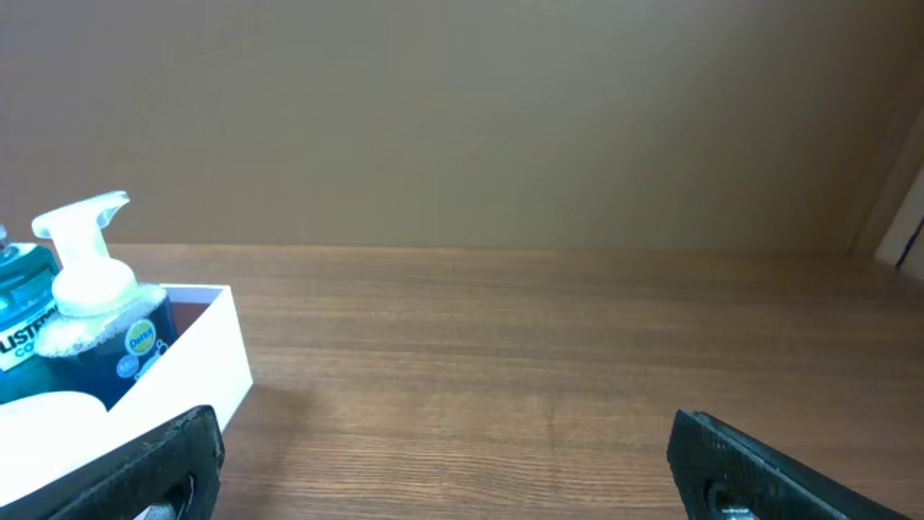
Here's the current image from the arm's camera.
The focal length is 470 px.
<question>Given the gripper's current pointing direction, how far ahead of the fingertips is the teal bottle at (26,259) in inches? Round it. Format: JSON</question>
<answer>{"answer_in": 8}</answer>
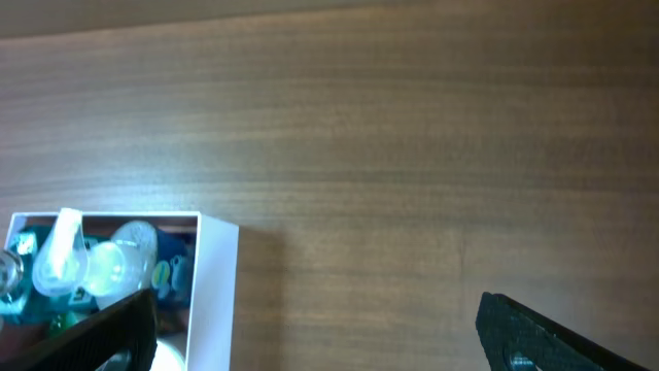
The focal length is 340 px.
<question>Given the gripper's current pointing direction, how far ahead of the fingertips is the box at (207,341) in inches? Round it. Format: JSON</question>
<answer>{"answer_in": 5}</answer>
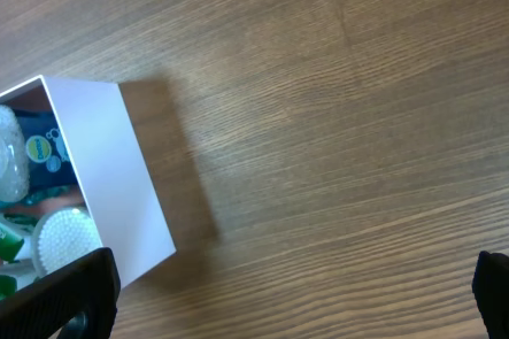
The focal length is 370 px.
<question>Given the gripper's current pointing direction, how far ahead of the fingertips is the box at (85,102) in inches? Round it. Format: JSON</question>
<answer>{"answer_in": 10}</answer>
